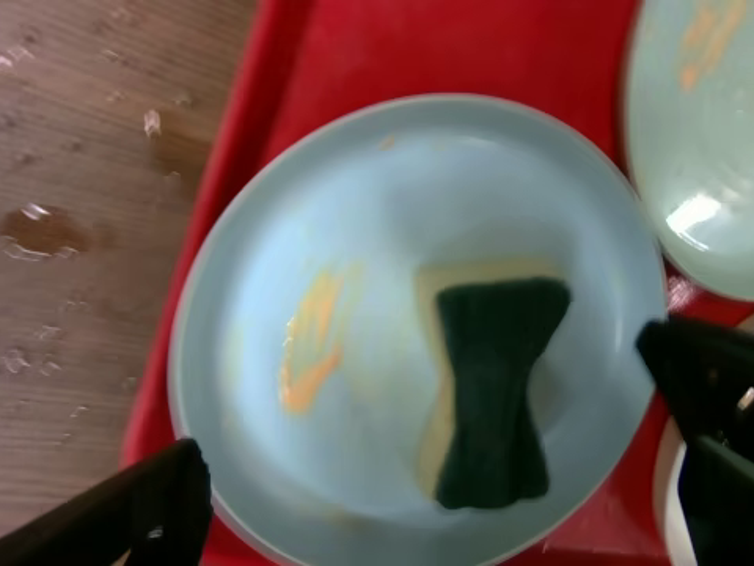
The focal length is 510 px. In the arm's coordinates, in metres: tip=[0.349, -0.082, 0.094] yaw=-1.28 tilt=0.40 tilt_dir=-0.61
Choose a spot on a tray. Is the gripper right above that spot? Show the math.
Tray: at (341, 54)
Where the gripper would land: (356, 317)
Gap right in the image ≈ -0.003 m
Gap up in the image ≈ 0.092 m
Image right, in the arm's axes = (cos(yaw), sin(yaw)) = (cos(-1.28), sin(-1.28)) = (0.287, -0.958)
Image up, in the arm's axes = (-sin(yaw), cos(yaw)) = (0.958, 0.287)
Move = gap right * image right + gap up * image up = -0.003 * (0.287, -0.958) + 0.092 * (0.958, 0.287) = (0.087, 0.029) m
New position = tip + move = (0.349, -0.082) + (0.087, 0.029) = (0.436, -0.053) m
Length of the move = sqrt(0.087^2 + 0.029^2) = 0.092 m
Lined up (within 0.02 m)? 0.092 >= 0.02, so no
